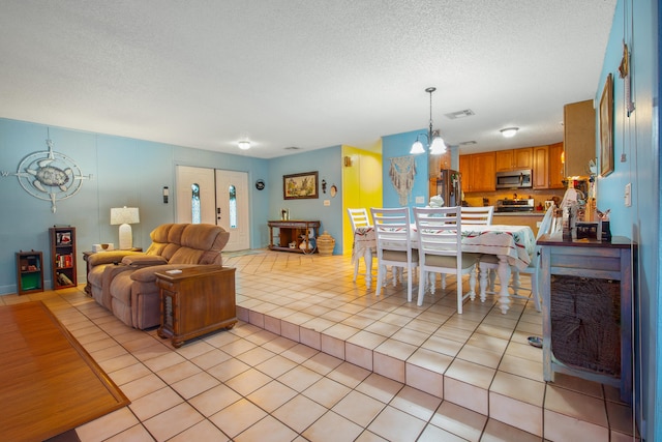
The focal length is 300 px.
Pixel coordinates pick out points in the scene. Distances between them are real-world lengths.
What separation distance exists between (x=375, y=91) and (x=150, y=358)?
3.41 metres

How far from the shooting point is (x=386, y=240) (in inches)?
125

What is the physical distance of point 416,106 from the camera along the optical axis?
4004mm

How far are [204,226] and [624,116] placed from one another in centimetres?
368

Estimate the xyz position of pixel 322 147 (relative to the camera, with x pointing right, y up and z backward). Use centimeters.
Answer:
(-20, 164, -665)

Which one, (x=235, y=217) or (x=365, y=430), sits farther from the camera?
(x=235, y=217)

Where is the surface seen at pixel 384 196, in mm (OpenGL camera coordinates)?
(1043, 486, -5848)

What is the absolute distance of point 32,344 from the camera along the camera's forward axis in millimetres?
1277

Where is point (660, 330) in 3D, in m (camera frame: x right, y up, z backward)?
(1.12, -0.37, -1.02)

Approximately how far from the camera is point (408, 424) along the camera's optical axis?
1526 millimetres

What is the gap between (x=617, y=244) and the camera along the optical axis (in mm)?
1459

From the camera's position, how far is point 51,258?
14.6 ft

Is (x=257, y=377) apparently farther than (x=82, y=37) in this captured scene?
No

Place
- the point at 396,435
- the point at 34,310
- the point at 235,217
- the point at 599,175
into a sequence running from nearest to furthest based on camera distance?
the point at 396,435 < the point at 34,310 < the point at 599,175 < the point at 235,217

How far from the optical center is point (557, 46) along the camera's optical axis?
2576 millimetres

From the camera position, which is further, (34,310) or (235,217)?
(235,217)

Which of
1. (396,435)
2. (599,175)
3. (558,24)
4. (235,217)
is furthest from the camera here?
(235,217)

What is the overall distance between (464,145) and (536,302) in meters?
4.60

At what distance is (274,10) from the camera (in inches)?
81.7

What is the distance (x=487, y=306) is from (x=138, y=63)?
4.01 metres

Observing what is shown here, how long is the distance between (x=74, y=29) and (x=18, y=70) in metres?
1.20

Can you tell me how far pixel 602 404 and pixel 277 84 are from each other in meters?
3.54

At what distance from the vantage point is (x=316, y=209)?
6.91 m
